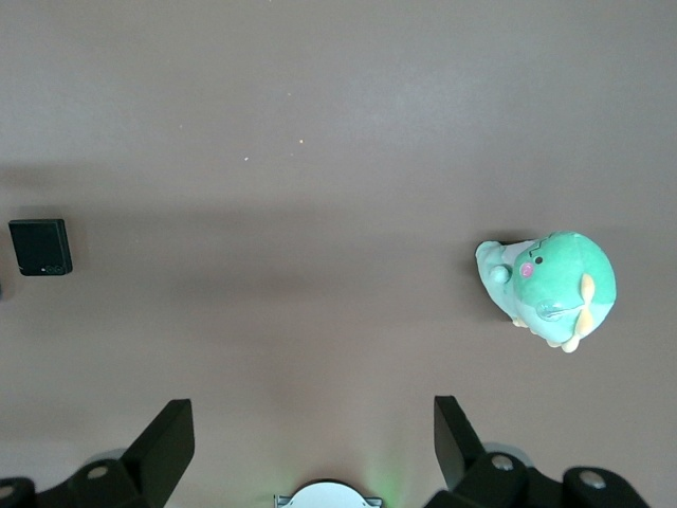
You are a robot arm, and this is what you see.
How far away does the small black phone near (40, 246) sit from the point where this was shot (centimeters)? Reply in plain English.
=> The small black phone near (40, 246) appears at a camera distance of 58.9 cm.
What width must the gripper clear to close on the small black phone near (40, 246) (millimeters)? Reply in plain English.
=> To grasp the small black phone near (40, 246), the gripper must open about 76 mm.
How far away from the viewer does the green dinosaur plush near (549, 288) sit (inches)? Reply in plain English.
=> The green dinosaur plush near (549, 288) appears at a camera distance of 16.9 in.
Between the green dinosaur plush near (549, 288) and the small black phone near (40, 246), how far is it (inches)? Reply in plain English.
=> In the real scene, the small black phone near (40, 246) and the green dinosaur plush near (549, 288) are separated by 26.6 in, point to point.
